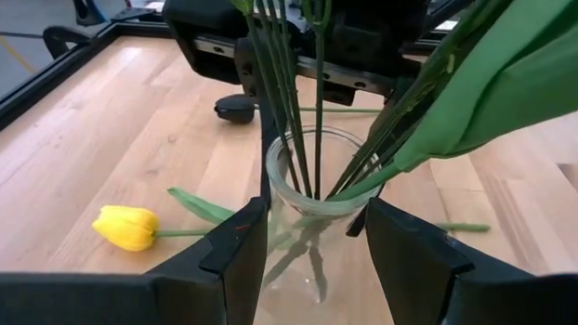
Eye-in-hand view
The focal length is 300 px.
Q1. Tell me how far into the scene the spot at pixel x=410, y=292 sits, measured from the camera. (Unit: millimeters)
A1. 76

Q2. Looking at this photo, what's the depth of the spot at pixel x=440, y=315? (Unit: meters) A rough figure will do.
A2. 0.06

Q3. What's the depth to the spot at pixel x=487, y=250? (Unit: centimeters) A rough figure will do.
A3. 25

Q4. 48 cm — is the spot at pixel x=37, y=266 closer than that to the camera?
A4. yes

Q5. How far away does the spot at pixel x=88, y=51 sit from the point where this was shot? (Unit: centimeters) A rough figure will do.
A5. 48

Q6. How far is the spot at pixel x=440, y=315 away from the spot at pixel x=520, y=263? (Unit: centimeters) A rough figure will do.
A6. 24

